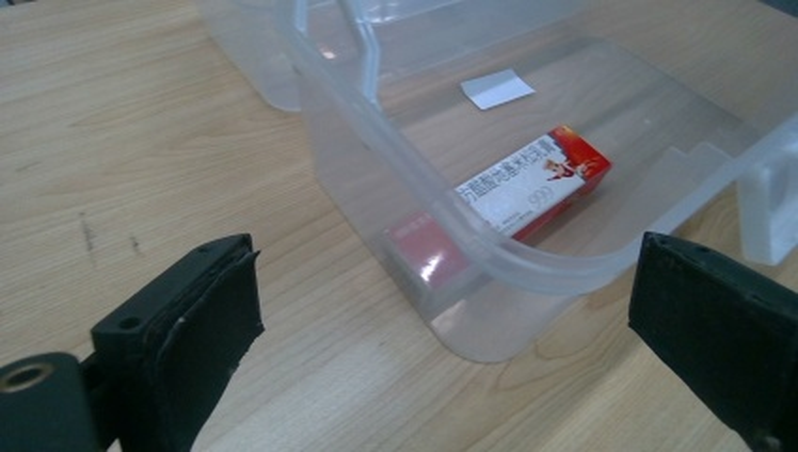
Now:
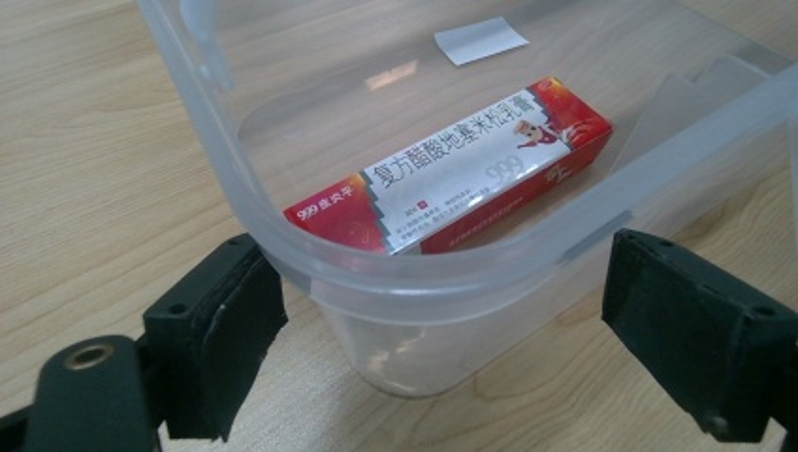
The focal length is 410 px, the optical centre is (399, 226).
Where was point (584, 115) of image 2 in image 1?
[591, 155]
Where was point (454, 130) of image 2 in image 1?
[500, 167]
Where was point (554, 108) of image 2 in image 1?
[569, 149]
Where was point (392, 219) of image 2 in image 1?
hidden
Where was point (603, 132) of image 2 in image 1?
[604, 168]
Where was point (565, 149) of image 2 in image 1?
[581, 181]
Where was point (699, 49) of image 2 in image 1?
[663, 98]
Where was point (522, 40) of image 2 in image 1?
[529, 89]
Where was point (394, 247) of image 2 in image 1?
hidden
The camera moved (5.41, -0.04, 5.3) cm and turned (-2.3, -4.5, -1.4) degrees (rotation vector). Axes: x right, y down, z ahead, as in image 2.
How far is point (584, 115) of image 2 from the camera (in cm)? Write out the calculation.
Match in image 1: (591, 155)
Lens distortion: small
Without the rotation = (591, 155) rotated by (2.3, 4.5, 1.4) degrees = (636, 140)
Disparity in x = 636 - 584 = 52 px
Pixels from centre = 636 - 399 = 237 px
Depth = (focal length * move right - pixels from centre * move ahead) / disparity = (410 * 5.41 - 237 * 5.3) / 52 = (2218.1 - 1256.1) / 52 = 962 / 52 = 18.5 cm
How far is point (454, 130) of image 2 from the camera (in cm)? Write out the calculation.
Match in image 1: (500, 167)
Lens distortion: small
Without the rotation = (500, 167) rotated by (2.3, 4.5, 1.4) degrees = (537, 151)
Disparity in x = 537 - 454 = 83 px
Pixels from centre = 537 - 399 = 138 px
Depth = (focal length * move right - pixels from centre * move ahead) / disparity = (410 * 5.41 - 138 * 5.3) / 83 = (2218.1 - 731.4) / 83 = 1486.7 / 83 = 17.9 cm
